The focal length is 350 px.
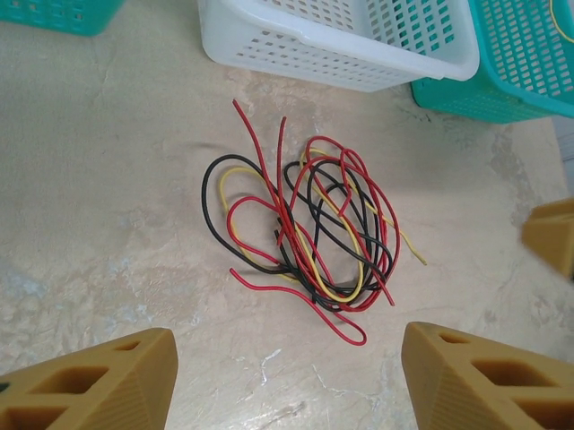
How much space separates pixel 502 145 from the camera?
20.52 inches

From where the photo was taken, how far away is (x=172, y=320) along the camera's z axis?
23.9 cm

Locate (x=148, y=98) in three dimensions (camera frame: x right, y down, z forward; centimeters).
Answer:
(-10.2, -8.7, 26.3)

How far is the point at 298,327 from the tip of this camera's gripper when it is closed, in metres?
0.202

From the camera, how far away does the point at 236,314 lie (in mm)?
263

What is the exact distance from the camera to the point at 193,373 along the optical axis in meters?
0.239

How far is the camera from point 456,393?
0.066 meters

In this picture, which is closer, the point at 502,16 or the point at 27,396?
the point at 27,396

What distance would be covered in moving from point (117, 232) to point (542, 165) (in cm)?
64.6

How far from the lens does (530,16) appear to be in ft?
1.645

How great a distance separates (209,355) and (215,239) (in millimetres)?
83

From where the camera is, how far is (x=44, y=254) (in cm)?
21.0

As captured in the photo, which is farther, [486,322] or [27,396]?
[486,322]

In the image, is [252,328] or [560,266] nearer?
[560,266]

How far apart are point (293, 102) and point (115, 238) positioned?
200 mm

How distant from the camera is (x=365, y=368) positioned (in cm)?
31.1

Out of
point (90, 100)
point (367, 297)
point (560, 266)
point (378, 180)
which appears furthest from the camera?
point (378, 180)

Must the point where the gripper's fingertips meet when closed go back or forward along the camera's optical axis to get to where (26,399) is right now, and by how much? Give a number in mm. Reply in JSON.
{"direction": "back", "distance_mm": 33}

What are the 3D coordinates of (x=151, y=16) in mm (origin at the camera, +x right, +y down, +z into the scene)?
(-106, -157, 277)

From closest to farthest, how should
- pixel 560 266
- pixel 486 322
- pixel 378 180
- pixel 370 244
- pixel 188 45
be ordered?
1. pixel 560 266
2. pixel 188 45
3. pixel 370 244
4. pixel 378 180
5. pixel 486 322

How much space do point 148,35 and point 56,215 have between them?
0.156 metres

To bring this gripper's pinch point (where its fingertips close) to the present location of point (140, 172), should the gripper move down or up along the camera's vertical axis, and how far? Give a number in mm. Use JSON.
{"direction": "up", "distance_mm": 63}

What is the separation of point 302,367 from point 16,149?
253mm

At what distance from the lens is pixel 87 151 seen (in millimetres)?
234

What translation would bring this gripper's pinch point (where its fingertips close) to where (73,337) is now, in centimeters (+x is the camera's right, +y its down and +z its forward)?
(-12.7, 4.1, 11.5)

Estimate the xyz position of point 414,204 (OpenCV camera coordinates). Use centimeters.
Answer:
(14.7, -0.9, 39.1)

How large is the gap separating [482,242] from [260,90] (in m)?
0.337
